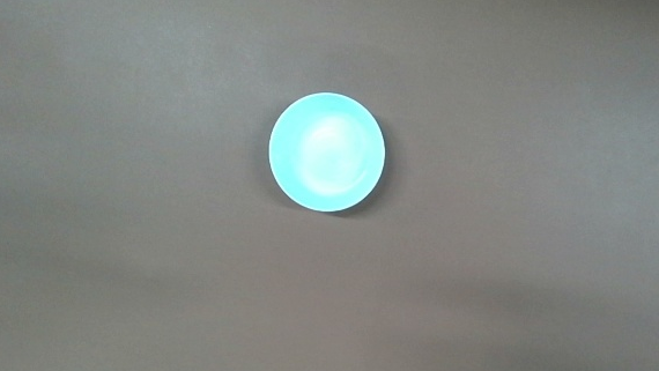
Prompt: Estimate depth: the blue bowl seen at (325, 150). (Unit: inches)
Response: Looks like 19.5 in.

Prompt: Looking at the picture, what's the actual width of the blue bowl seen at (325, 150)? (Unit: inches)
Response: 4.7 in, roughly.

